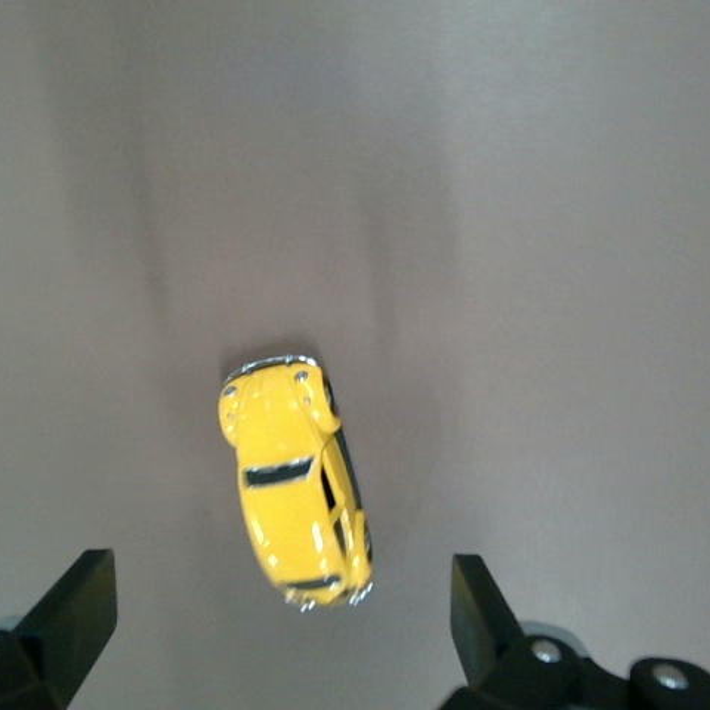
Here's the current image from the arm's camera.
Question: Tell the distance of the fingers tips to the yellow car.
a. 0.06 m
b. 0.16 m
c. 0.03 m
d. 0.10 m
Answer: a.

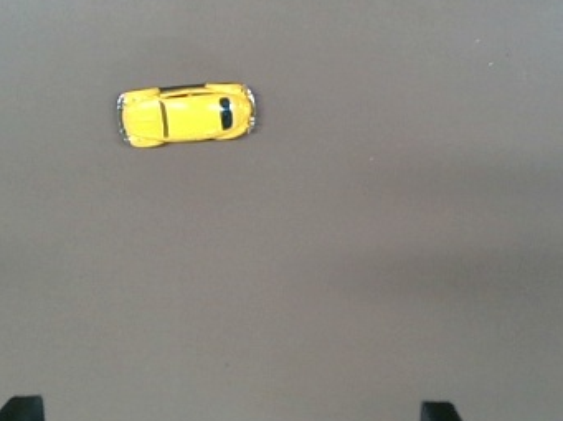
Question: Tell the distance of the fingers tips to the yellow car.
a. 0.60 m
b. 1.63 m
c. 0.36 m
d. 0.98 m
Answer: c.

